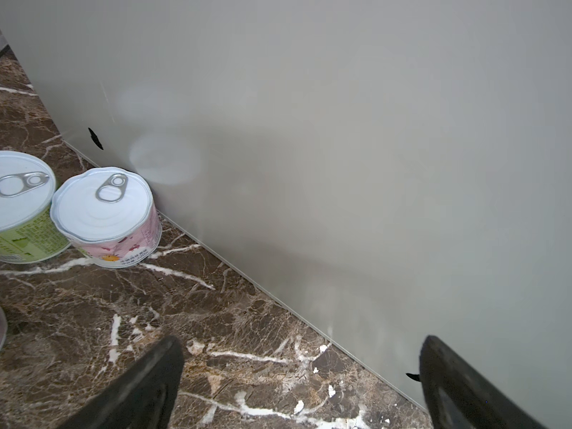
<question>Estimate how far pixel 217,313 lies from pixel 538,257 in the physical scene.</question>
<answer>26.3cm</answer>
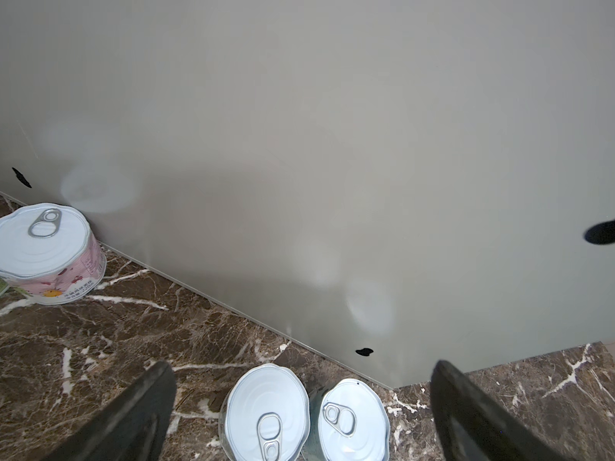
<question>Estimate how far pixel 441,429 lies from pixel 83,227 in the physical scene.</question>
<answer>31.7cm</answer>
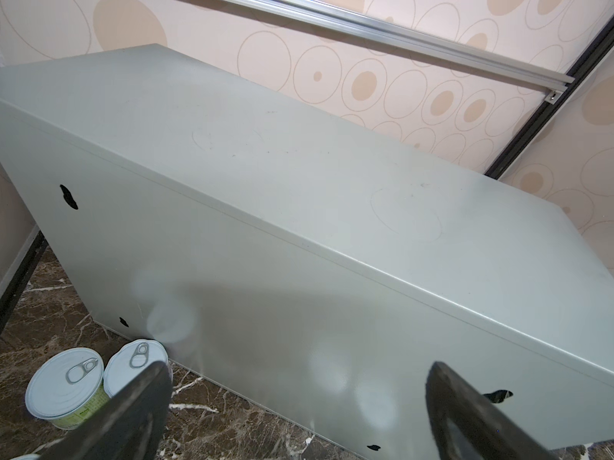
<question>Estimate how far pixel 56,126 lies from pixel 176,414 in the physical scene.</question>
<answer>37.0cm</answer>
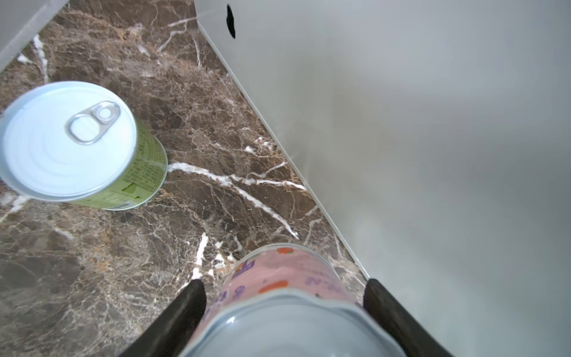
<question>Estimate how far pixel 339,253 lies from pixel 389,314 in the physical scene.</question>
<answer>14.1cm</answer>
